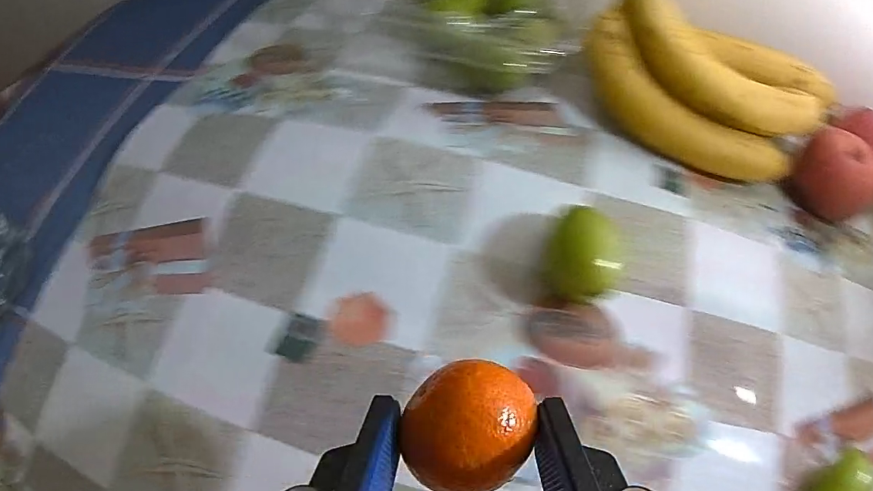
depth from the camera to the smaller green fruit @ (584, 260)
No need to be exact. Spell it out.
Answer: nine inches
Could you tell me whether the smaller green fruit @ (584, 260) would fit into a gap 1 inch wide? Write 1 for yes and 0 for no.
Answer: 0
